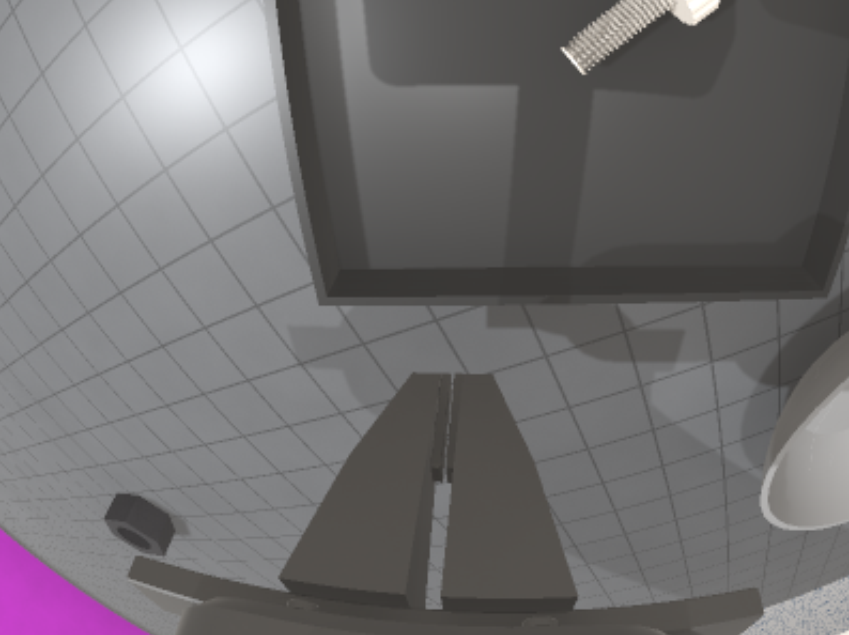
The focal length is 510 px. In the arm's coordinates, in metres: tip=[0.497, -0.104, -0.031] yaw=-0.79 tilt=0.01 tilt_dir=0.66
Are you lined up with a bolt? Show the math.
Bolt: pixel (646, 3)
Spot straight below the gripper: (460, 307)
Gap right in the image ≈ 0.041 m
Gap up in the image ≈ 0.086 m
Image right, in the arm's axes = (cos(yaw), sin(yaw)) = (cos(-0.79), sin(-0.79)) = (0.704, -0.710)
Image up, in the arm's axes = (-sin(yaw), cos(yaw)) = (0.710, 0.704)
Move = gap right * image right + gap up * image up = 0.041 * (0.704, -0.710) + 0.086 * (0.710, 0.704) = (0.090, 0.031) m
Goal = tip + move = (0.497, -0.104) + (0.090, 0.031) = (0.587, -0.073) m
Distance to move = sqrt(0.090^2 + 0.031^2) = 0.095 m
Lined up (within 0.02 m)? 0.095 >= 0.02, so no
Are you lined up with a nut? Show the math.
Nut: pixel (140, 520)
Spot straight below the gripper: (460, 307)
Gap right in the image ≈ -0.191 m
Gap up in the image ≈ -0.149 m
Image right, in the arm's axes = (cos(yaw), sin(yaw)) = (cos(-0.79), sin(-0.79)) = (0.704, -0.710)
Image up, in the arm's axes = (-sin(yaw), cos(yaw)) = (0.710, 0.704)
Move = gap right * image right + gap up * image up = -0.191 * (0.704, -0.710) + (-0.149) * (0.710, 0.704) = (-0.240, 0.031) m
Goal = tip + move = (0.497, -0.104) + (-0.240, 0.031) = (0.257, -0.073) m
Distance to move = sqrt((-0.240)^2 + 0.031^2) = 0.242 m
Lined up (within 0.02 m)? 0.242 >= 0.02, so no
